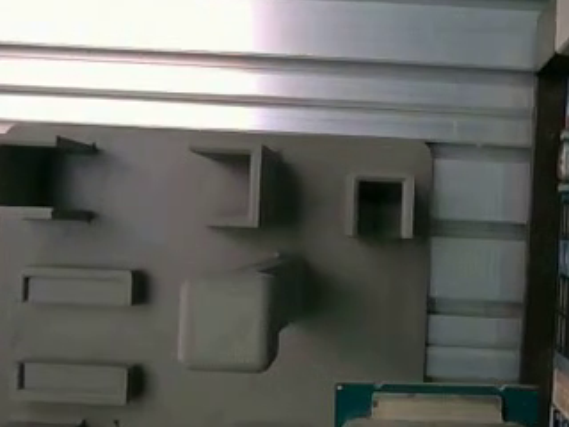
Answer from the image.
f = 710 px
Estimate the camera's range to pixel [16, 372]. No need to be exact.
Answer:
Approx. 36 cm.
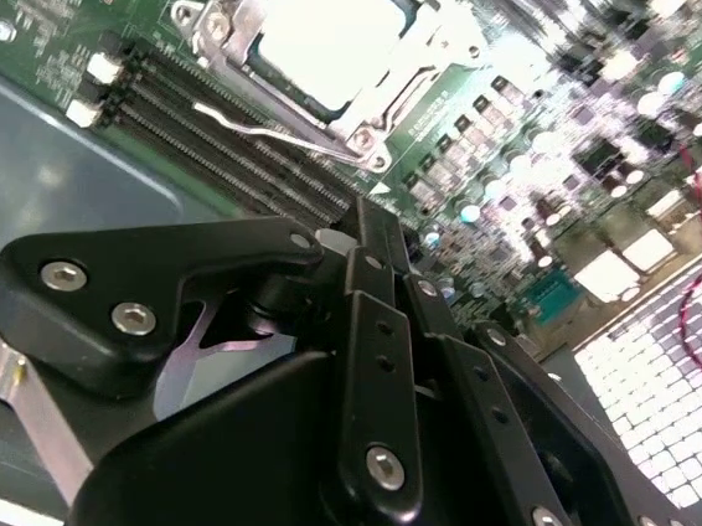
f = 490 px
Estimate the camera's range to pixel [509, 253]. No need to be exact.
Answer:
Approx. 24 cm.
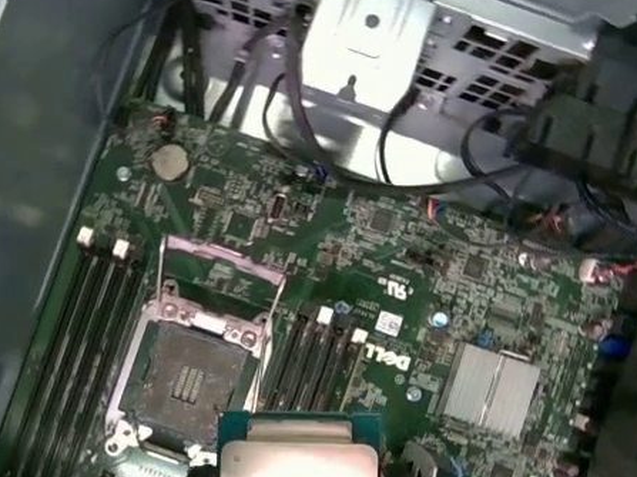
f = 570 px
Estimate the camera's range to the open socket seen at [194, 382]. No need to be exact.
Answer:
Approx. 31 cm.
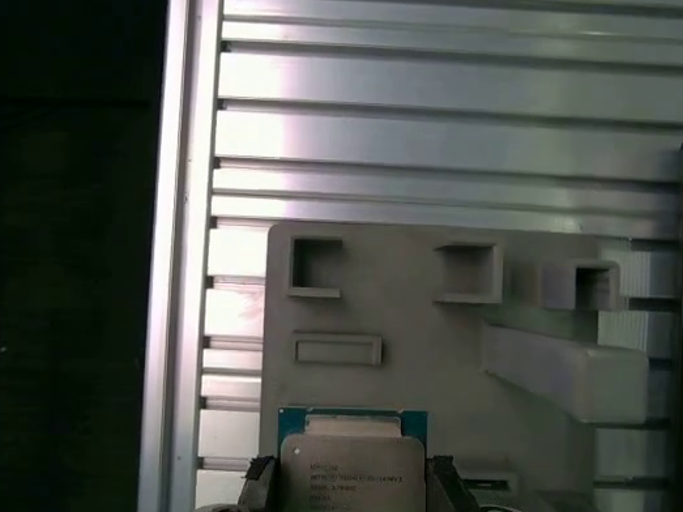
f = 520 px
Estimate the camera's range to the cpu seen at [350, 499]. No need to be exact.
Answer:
Approx. 15 cm.
